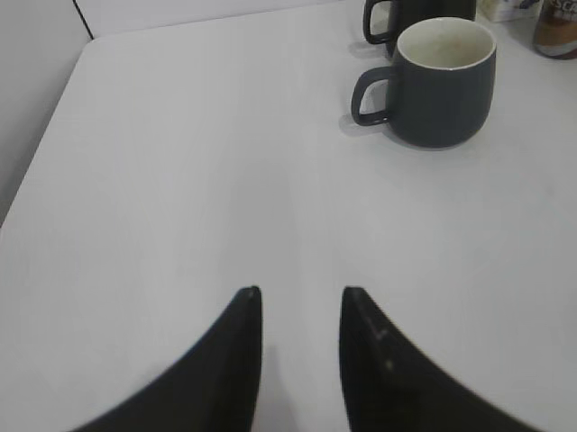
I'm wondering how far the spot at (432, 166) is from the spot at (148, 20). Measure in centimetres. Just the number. 45
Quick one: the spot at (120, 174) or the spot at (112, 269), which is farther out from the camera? spot at (120, 174)
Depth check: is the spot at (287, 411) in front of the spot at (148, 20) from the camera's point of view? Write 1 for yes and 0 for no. 1
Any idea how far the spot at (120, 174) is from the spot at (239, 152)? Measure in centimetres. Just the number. 12
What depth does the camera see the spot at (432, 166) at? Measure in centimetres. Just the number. 39
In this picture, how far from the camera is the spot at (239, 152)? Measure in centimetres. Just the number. 43
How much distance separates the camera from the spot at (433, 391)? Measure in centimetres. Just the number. 7
